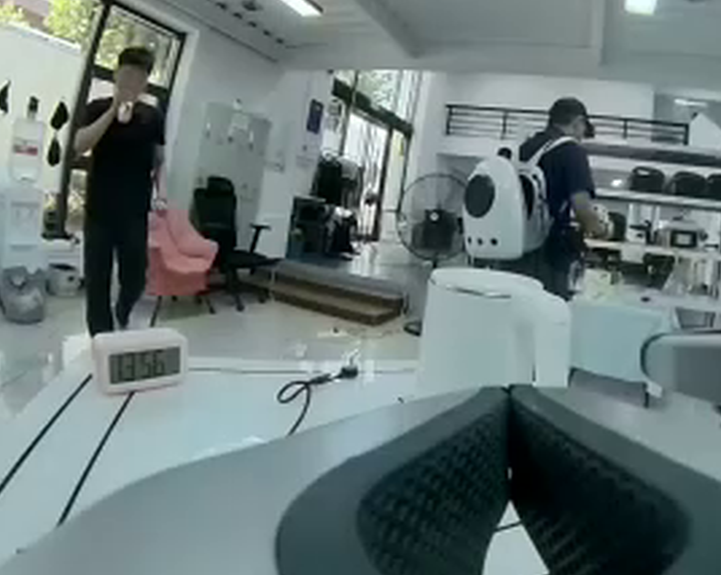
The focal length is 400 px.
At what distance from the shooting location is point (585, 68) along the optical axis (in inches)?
115.76

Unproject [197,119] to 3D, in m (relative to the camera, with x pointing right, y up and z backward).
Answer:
(-1.613, 1.499, -3.756)

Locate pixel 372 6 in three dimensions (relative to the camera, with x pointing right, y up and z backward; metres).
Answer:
(-0.039, 2.318, -2.958)

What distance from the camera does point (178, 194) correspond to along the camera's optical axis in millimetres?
3947

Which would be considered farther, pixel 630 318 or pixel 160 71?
pixel 160 71

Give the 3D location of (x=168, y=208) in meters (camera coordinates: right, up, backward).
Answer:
(-1.698, 0.626, -3.602)

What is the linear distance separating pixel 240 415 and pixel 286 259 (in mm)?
4479

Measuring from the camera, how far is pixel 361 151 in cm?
508.2

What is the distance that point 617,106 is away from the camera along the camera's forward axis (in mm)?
4067

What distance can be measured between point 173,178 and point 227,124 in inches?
28.98

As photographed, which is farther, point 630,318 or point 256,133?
point 256,133

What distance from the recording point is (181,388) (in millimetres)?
640

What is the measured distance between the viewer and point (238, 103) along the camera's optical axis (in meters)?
4.238

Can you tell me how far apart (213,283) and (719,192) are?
4.483 m

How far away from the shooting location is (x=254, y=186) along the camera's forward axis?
4.396 metres

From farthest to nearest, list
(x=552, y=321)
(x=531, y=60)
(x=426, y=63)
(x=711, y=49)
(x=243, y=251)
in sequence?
(x=243, y=251), (x=426, y=63), (x=531, y=60), (x=711, y=49), (x=552, y=321)

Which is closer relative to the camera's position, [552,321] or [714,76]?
[552,321]

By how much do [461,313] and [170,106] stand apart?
4.517 metres

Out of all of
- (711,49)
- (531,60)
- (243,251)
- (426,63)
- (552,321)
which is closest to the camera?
(552,321)

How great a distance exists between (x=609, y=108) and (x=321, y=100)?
3726mm

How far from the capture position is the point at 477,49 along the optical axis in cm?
341.4

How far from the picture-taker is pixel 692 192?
235.9 centimetres

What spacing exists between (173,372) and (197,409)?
96mm
